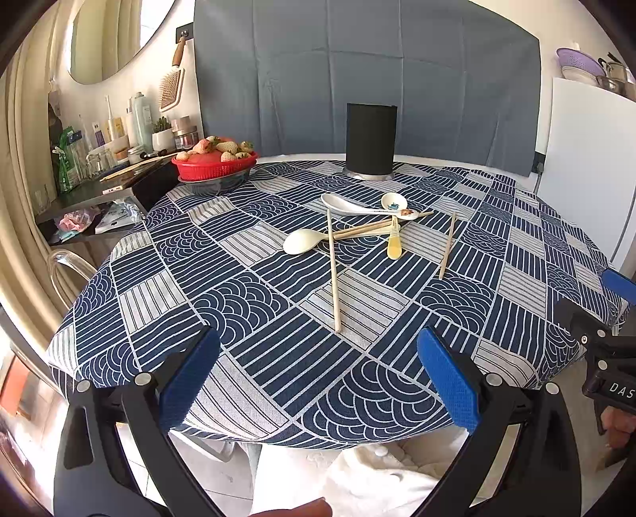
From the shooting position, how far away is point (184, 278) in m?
0.240

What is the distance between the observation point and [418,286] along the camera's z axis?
0.228 m

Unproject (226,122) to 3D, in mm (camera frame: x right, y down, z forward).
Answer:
(-261, -393, 593)

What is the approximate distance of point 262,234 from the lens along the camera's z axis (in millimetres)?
306

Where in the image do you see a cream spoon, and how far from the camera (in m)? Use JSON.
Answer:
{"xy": [300, 242], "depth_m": 0.273}

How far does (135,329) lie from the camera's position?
0.179 metres

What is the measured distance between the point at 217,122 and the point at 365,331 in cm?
69.0

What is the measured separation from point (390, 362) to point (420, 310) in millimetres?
62

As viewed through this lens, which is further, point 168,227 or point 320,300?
point 168,227

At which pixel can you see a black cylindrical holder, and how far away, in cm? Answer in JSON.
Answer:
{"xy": [371, 140], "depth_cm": 43.7}

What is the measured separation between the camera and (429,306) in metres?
0.205

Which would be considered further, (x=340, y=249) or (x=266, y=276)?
(x=340, y=249)

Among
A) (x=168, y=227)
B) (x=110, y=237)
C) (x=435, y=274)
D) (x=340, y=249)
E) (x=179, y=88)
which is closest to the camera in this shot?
(x=435, y=274)

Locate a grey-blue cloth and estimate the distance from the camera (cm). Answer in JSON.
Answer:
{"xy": [365, 72], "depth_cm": 50.9}

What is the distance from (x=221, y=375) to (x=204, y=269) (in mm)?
134

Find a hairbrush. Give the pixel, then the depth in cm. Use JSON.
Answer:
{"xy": [172, 83], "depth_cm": 42.0}

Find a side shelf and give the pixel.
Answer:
[103,174]

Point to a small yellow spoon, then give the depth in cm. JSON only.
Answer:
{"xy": [394, 242], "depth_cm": 27.4}

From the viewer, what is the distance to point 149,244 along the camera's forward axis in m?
0.294

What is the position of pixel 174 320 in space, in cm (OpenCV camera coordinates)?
(-13.1, 5.7, 19.2)

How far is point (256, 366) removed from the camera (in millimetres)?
163

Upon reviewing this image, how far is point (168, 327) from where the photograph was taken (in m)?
0.186

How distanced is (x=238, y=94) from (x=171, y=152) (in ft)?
0.825
